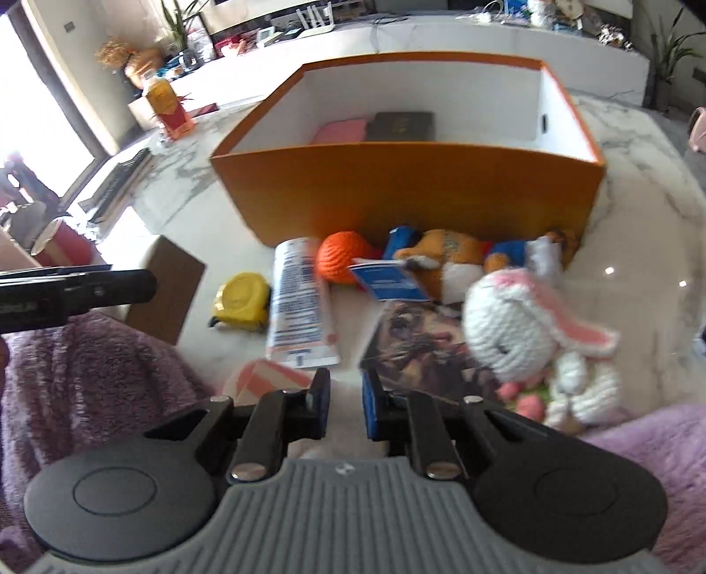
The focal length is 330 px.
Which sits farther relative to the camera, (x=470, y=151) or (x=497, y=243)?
(x=497, y=243)

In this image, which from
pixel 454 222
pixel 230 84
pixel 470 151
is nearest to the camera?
pixel 470 151

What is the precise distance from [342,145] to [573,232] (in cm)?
17.4

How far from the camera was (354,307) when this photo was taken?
0.894 feet

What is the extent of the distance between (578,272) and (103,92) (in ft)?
10.039

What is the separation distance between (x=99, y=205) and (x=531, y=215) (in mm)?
697

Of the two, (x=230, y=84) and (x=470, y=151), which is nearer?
(x=470, y=151)

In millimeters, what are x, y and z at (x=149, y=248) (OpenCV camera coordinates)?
(-121, -30, 174)

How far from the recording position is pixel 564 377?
0.137 m

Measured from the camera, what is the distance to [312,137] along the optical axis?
0.405 meters

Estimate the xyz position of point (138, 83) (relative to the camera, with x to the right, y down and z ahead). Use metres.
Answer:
(-1.556, -1.582, 1.699)

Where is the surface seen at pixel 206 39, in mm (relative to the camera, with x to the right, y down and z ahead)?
(-950, -1729, 1560)

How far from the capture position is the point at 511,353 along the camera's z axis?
0.150 metres

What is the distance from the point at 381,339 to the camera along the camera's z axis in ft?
0.739

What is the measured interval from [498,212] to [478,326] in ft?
0.316

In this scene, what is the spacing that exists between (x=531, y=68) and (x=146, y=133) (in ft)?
9.037

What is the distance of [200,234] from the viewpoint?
1.245 feet

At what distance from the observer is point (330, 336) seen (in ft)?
0.835

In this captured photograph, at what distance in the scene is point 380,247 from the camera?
275mm

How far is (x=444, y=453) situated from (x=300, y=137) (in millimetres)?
398

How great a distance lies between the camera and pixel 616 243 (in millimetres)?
243

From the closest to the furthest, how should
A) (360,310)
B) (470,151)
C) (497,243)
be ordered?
(470,151) < (497,243) < (360,310)

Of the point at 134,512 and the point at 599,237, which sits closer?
the point at 134,512
